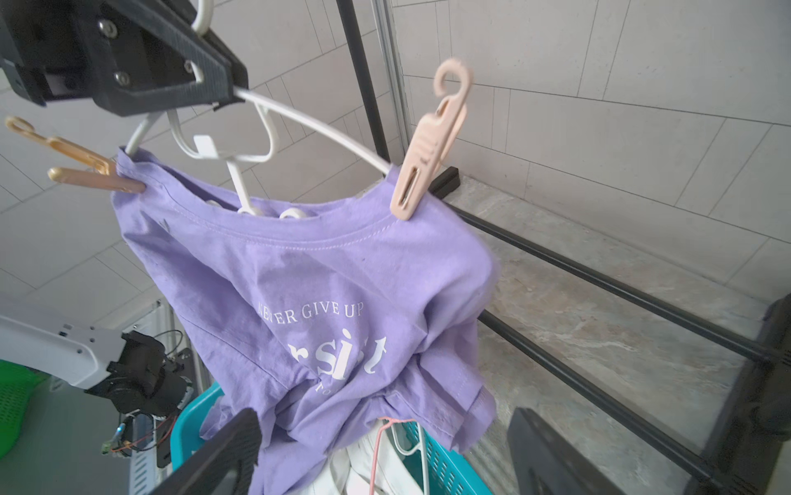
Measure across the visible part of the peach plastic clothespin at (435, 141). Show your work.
Physical span ≈ 1.8 cm
Edges: (413, 134), (450, 147)
Span in the image = sqrt((450 - 413)^2 + (147 - 134)^2) = 39 px
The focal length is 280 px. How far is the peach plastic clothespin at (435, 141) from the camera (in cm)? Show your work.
Depth = focal length * physical span / span in the image = 280 * 1.8 / 39 = 12.9 cm
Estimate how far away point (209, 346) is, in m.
0.290
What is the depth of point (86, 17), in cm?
14.8
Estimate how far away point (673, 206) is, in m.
0.409
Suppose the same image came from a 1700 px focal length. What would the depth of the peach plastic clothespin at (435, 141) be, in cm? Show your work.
Depth = focal length * physical span / span in the image = 1700 * 1.8 / 39 = 78.5 cm
